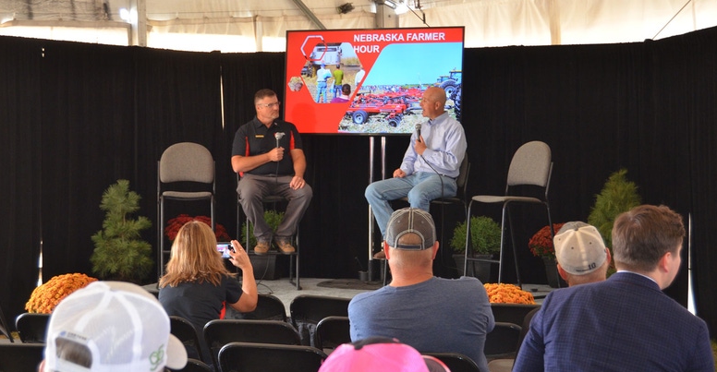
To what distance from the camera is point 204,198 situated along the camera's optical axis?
6603 millimetres

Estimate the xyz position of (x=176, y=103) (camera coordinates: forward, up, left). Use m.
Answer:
(7.51, 0.78, 1.72)

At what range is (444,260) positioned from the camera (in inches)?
297

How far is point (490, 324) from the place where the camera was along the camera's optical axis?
2653 millimetres

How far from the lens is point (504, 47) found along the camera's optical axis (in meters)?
7.25

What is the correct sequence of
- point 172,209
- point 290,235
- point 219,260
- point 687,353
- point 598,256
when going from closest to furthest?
point 687,353 < point 598,256 < point 219,260 < point 290,235 < point 172,209

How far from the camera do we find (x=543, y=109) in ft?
23.8

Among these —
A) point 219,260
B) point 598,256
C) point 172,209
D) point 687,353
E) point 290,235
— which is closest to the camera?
point 687,353

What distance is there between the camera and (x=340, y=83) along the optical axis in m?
6.96

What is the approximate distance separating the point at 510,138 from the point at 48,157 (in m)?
4.08

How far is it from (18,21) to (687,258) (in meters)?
5.79

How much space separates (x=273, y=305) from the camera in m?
3.98

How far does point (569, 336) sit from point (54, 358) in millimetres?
1320

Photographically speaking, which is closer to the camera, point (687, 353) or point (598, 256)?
point (687, 353)

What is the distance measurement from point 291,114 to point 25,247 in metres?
2.48

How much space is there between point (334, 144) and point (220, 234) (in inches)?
56.6

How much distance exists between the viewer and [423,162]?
622 cm

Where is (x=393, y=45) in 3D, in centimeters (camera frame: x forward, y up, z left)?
(685, 121, -30)

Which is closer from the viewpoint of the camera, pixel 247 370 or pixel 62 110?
pixel 247 370

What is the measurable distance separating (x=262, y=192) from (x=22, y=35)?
8.23 feet

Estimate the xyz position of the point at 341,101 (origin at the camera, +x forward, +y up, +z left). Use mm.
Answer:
(6950, 743, 149)

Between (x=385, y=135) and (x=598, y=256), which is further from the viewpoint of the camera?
(x=385, y=135)

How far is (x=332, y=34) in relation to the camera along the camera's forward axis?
7.00 meters
